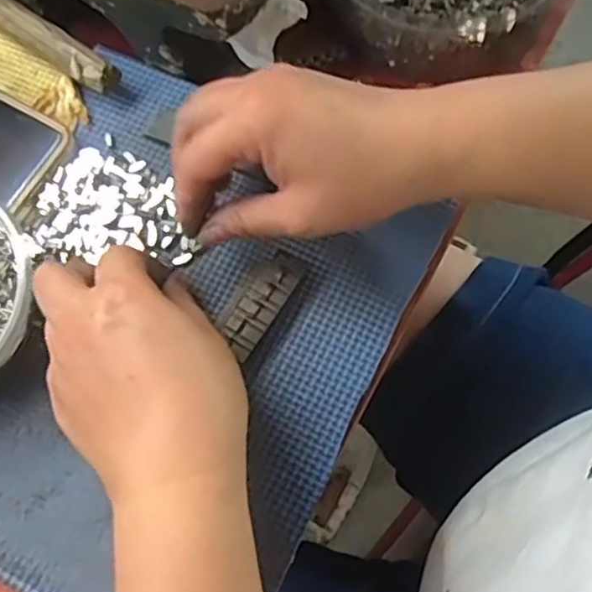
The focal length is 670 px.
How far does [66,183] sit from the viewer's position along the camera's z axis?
374 millimetres

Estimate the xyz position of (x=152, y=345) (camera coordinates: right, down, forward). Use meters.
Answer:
(-0.056, 0.020, 0.260)

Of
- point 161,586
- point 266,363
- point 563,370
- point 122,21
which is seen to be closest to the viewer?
point 161,586

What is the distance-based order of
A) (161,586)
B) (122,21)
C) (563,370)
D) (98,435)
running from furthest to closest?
(563,370) > (122,21) > (98,435) > (161,586)

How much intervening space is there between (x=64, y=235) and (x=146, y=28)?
0.12m

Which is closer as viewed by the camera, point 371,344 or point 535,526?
point 535,526

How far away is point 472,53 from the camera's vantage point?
0.38 meters

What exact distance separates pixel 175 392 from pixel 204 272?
0.363ft

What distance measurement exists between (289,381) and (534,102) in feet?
0.56

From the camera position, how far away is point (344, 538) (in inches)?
40.02

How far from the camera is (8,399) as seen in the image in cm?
33.3

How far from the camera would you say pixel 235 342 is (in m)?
0.33

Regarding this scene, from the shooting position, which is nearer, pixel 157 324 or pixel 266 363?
pixel 157 324

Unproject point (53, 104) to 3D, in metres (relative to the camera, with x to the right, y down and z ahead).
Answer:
(-0.139, -0.108, 0.397)

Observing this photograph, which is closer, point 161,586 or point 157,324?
point 161,586

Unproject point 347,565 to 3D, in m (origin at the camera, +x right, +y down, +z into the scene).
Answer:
(0.039, 0.203, 0.487)

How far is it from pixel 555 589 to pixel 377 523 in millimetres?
852

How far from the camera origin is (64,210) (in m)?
0.37

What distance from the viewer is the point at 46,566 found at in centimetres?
30.5

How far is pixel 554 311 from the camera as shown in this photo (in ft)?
1.58

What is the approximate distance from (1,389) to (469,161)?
250mm

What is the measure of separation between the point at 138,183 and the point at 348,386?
0.16 metres

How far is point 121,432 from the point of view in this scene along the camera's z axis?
251 millimetres
